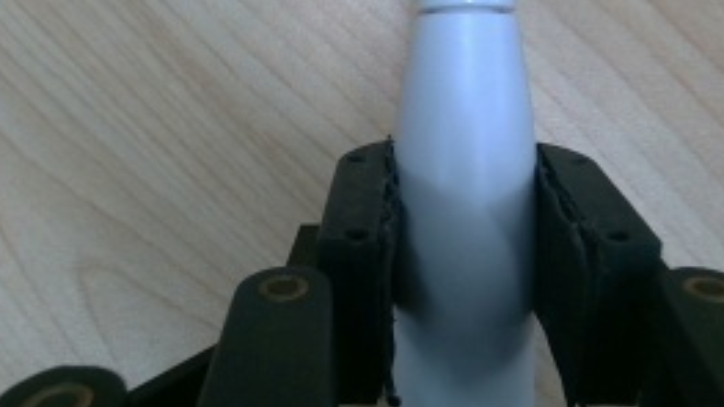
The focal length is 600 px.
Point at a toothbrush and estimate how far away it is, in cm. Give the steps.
Position in the image: (463, 367)
Endpoints: (397, 153), (535, 154)
Apparent size = sqrt((535 - 397)^2 + (154 - 153)^2) = 138 px
Actual size ≈ 2.1 cm
Depth = focal length * actual size / apparent size = 600 * 2.1 / 138 = 9.1 cm
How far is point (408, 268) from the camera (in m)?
0.092
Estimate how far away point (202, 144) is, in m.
0.118
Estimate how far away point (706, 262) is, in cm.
12.4
